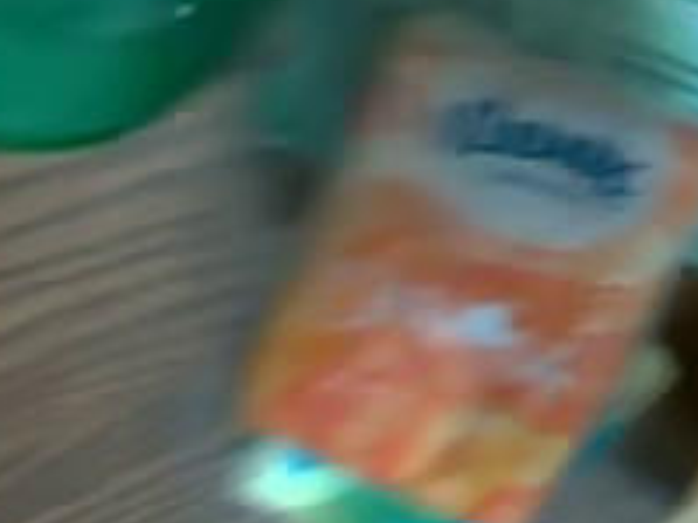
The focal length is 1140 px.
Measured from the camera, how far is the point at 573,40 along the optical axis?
0.19 metres

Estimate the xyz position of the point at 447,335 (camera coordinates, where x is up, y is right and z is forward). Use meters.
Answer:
(-0.011, 0.015, 0.179)

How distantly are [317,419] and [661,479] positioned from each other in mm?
99

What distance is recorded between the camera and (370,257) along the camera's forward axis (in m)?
0.18

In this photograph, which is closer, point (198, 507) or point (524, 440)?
point (524, 440)

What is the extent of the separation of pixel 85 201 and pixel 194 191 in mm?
22

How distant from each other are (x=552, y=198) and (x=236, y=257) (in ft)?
0.27

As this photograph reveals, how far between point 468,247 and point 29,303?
0.11 meters

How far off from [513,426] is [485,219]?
0.117 feet

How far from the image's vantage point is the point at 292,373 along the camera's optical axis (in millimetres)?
187

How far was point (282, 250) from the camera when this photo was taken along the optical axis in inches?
9.09

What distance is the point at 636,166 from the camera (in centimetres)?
16.7

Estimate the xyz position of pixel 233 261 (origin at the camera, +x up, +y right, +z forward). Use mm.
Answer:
(0, -24, 232)

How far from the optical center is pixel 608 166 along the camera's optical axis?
167mm

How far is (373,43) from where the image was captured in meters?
0.19

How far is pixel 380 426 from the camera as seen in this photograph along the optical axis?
18.8cm

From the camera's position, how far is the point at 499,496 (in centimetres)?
19.1

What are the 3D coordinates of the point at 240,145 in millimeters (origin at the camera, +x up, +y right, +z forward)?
(23, -22, 222)

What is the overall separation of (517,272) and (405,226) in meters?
0.02
